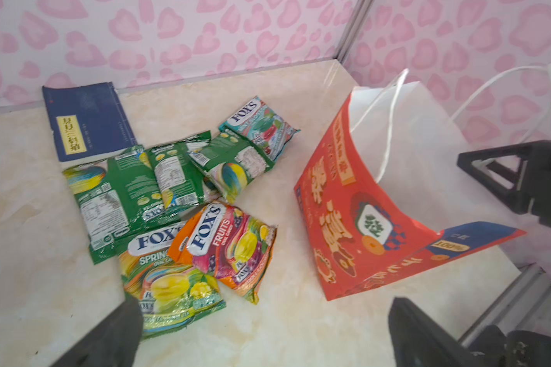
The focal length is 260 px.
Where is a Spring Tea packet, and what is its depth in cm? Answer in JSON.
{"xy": [177, 294], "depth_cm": 37.3}
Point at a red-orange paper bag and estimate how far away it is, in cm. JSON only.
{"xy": [373, 247], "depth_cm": 29.9}
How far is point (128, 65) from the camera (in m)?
0.588
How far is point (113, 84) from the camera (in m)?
0.602
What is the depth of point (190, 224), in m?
0.433
